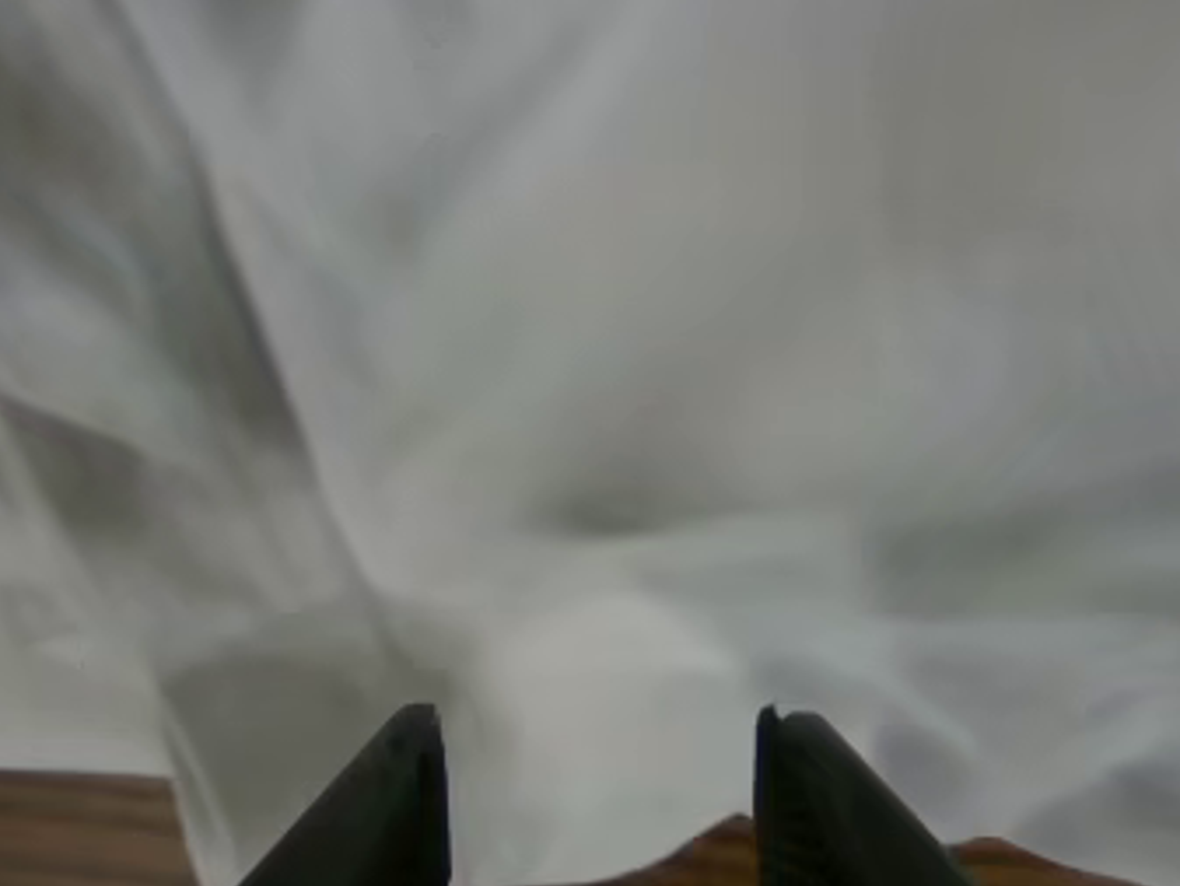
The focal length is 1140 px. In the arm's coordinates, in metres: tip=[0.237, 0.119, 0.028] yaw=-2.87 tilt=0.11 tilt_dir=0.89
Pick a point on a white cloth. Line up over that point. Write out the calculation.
White cloth: at (961, 166)
Where the gripper would land: (659, 488)
Gap right in the image ≈ 0.028 m
Gap up in the image ≈ 0.040 m
Image right, in the arm's axes = (cos(yaw), sin(yaw)) = (cos(-2.87), sin(-2.87)) = (-0.963, -0.268)
Image up, in the arm's axes = (-sin(yaw), cos(yaw)) = (0.268, -0.963)
Move = gap right · image right + gap up · image up = 0.028 · (-0.963, -0.268) + 0.040 · (0.268, -0.963) = (-0.016, -0.046) m
Goal = tip + move = (0.237, 0.119) + (-0.016, -0.046) = (0.221, 0.073) m
Distance to move = √((-0.016)² + (-0.046)²) = 0.049 m
Lined up before the move (within 0.02 m)? 0.049 ≥ 0.02, so no
